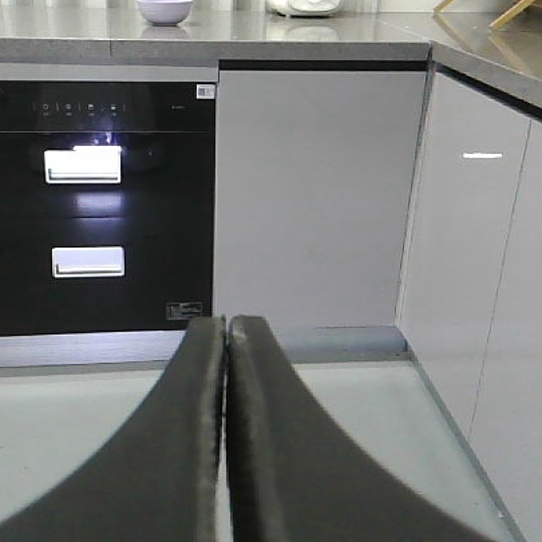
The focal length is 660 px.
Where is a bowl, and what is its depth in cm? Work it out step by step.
Position in the image: (163, 10)
Endpoints: (139, 10), (189, 10)
Size in pixels = 189 - 139 = 50 px
True size ≈ 11.6 cm
Distance = focal length × true size / size in pixels = 660 × 11.6 / 50 = 153.1 cm
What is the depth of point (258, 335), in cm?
10.9
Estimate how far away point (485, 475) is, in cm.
123.7
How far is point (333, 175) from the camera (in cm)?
154.0
